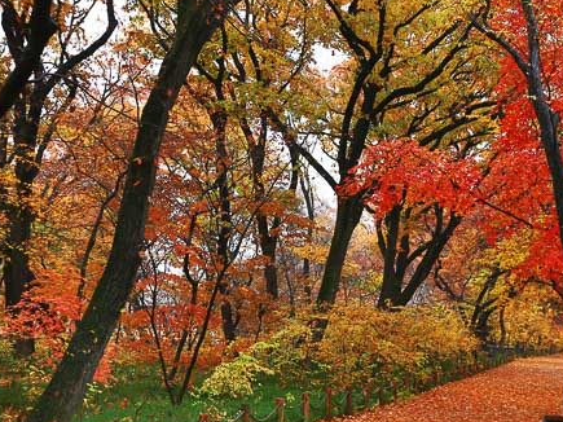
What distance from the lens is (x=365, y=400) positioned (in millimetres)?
15224

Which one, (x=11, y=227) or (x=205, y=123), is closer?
(x=11, y=227)

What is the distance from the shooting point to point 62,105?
13.1 metres

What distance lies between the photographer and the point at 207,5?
31.5 feet

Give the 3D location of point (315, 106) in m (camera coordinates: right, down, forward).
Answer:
(0.95, -2.93, 17.35)

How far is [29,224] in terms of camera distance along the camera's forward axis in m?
14.5

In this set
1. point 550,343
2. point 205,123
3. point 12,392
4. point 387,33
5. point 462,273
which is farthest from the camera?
point 550,343

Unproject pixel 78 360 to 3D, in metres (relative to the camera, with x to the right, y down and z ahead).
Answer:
(-2.89, 2.12, 9.21)

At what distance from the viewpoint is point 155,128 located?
976 centimetres

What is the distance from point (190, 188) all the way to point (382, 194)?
4.83m

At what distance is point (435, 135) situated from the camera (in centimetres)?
1900

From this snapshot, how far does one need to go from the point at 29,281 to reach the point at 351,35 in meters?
11.4

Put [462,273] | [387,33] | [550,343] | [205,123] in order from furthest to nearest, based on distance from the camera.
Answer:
[550,343]
[462,273]
[205,123]
[387,33]

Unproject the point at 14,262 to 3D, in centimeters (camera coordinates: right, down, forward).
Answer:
(-651, 123, 1578)

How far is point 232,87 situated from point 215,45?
4.15 feet

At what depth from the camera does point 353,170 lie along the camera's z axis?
634 inches

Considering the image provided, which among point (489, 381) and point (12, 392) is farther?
point (489, 381)

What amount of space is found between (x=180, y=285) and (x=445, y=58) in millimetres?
9394

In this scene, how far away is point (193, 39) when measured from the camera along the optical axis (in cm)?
984

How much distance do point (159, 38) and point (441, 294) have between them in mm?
39551

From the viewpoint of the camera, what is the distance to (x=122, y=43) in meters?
17.2

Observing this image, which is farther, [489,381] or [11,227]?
[489,381]

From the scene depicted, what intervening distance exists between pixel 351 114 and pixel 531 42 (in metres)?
7.02
